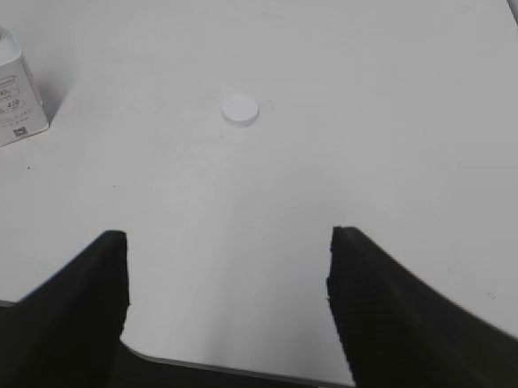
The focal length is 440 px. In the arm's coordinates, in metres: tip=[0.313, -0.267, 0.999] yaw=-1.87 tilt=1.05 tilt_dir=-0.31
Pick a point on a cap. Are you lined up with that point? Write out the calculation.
Cap: pixel (240, 111)
Going straight down, the gripper lands: below the picture
Error right in the picture ≈ 0.022 m
Error up in the picture ≈ 0.271 m
Picture right, in the arm's axes = (cos(yaw), sin(yaw)) = (cos(-1.87), sin(-1.87)) = (-0.295, -0.956)
Picture up, in the arm's axes = (-sin(yaw), cos(yaw)) = (0.956, -0.295)
Move = error right * picture right + error up * picture up = 0.022 * (-0.295, -0.956) + 0.271 * (0.956, -0.295) = (0.253, -0.101) m
New position = tip + move = (0.313, -0.267) + (0.253, -0.101) = (0.566, -0.368) m
Distance to move = sqrt(0.253^2 + (-0.101)^2) = 0.272 m
Lined up (within 0.02 m)? 0.272 >= 0.02, so no
